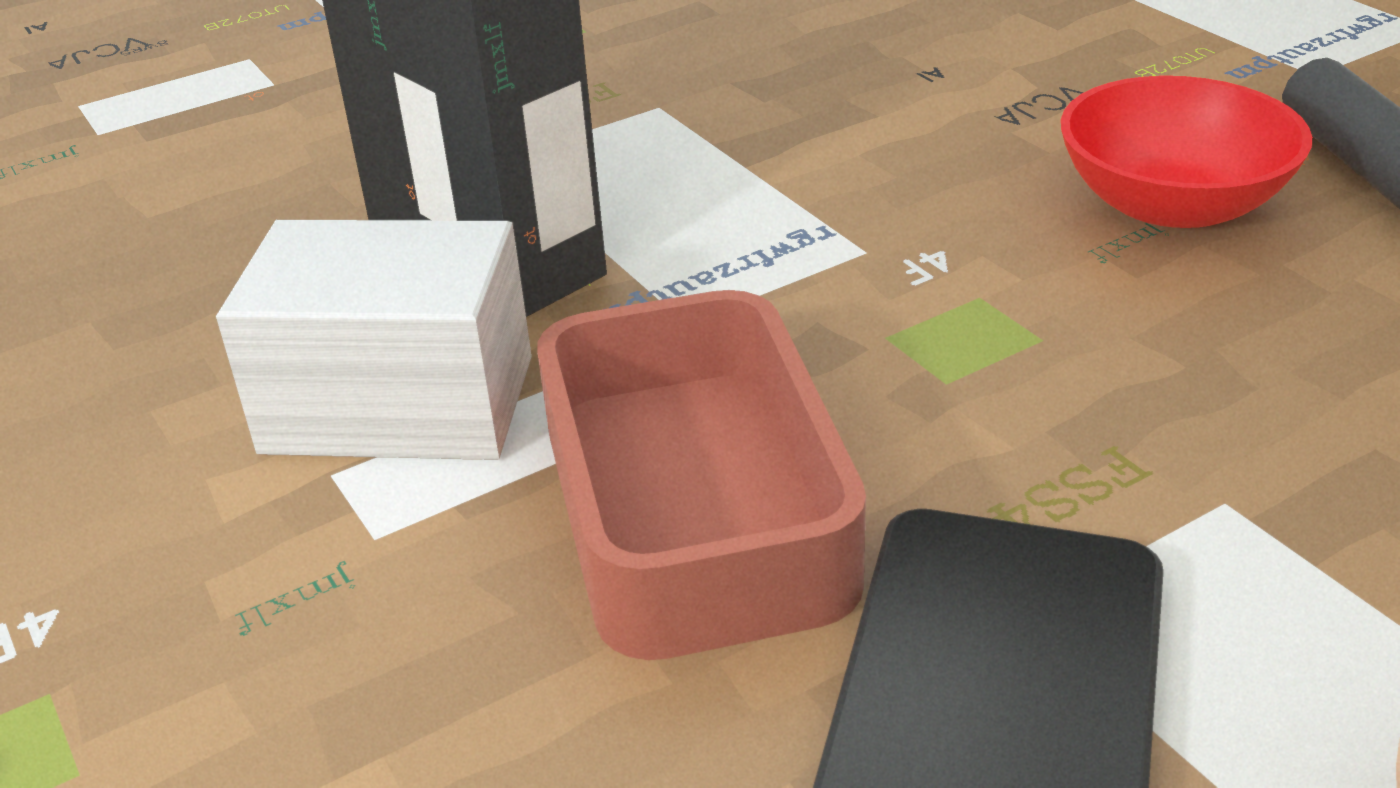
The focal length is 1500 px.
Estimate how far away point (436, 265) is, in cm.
41.1
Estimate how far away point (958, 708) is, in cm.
33.1
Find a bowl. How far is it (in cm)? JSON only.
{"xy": [1183, 147], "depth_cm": 52.9}
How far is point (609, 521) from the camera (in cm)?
39.3
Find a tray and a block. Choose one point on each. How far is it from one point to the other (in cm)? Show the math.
Tray: at (700, 468), depth ~ 40.9 cm
Block: at (379, 338), depth ~ 39.7 cm
Gap in the image plane ~ 9.2 cm
Depth gap = 40.9 - 39.7 = 1.2 cm
Total distance = sqrt(gap in the image plane**2 + depth gap**2) = sqrt(9.2**2 + 1.2**2) = 9.3 cm
